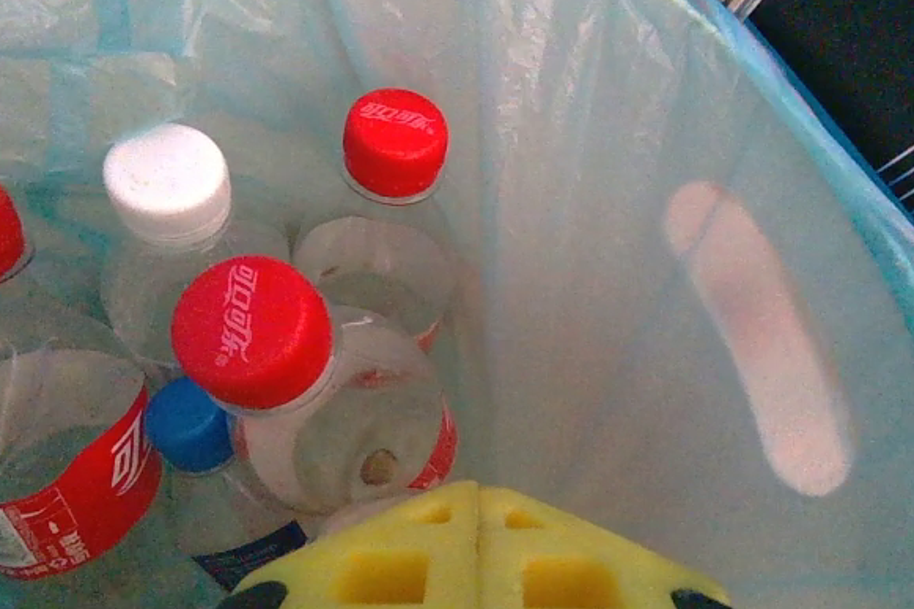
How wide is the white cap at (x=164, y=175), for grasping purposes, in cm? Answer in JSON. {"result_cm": 3.1}
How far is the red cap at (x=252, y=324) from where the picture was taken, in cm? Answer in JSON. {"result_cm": 11.9}
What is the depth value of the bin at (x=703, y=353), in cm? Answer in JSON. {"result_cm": 18.4}
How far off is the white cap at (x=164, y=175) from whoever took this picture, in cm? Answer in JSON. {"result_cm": 16.5}
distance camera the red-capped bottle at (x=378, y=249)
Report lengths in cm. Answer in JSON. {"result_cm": 20.3}
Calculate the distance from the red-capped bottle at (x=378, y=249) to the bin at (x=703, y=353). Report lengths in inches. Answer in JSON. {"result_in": 4.2}
